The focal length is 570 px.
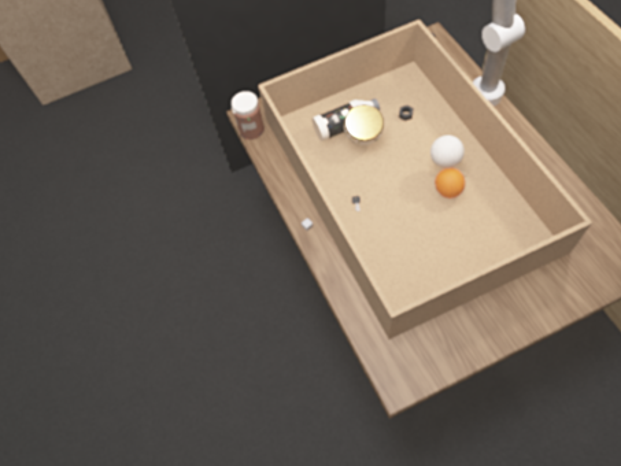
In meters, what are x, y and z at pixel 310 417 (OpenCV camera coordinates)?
(0.000, 0.521, 1.601)

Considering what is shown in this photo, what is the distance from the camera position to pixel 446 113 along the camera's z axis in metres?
1.31

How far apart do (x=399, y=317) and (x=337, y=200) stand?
335 mm

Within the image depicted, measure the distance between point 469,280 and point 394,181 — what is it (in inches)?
12.90

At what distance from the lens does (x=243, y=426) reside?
63.08 inches

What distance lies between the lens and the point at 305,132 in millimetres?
1315

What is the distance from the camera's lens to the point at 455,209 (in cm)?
118.5

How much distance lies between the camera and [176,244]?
6.258ft

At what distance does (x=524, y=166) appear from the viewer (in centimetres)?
112.9

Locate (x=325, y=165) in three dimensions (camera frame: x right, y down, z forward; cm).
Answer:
(3.3, -15.2, 126.6)

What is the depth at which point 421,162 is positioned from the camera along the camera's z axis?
1248 millimetres

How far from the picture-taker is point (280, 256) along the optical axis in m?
1.85

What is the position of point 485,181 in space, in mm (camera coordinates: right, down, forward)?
(372, -109, 1211)

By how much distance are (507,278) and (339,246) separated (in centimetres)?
32.6

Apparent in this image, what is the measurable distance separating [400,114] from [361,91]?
12.8 centimetres

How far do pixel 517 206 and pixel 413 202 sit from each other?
21.1 cm

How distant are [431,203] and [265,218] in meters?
0.84

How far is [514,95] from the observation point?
1.63 m
